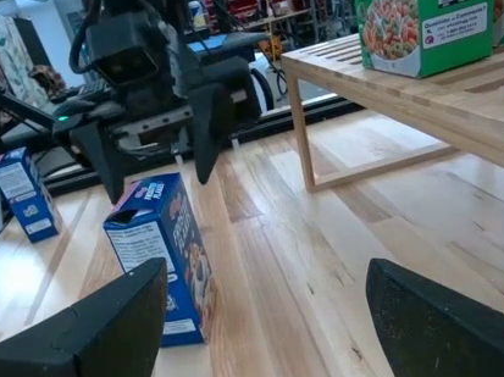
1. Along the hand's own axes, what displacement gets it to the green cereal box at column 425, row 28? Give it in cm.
Move 8.9 cm right, 7.2 cm up and 12.8 cm forward.
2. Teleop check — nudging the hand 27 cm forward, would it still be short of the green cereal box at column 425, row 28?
no
